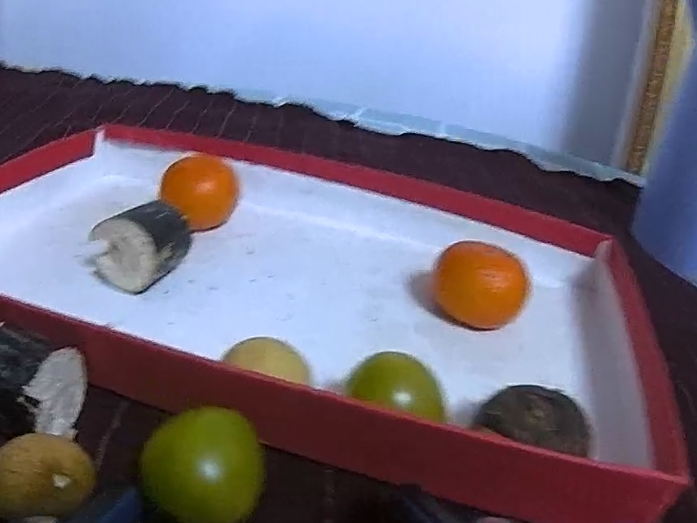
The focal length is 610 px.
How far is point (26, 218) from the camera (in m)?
0.316
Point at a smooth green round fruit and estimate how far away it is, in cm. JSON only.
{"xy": [201, 466], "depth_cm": 15.2}
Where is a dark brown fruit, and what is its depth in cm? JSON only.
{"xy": [545, 418], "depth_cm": 17.8}
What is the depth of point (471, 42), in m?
0.748
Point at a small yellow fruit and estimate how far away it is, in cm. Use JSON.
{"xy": [38, 473], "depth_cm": 14.9}
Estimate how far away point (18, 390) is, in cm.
16.8
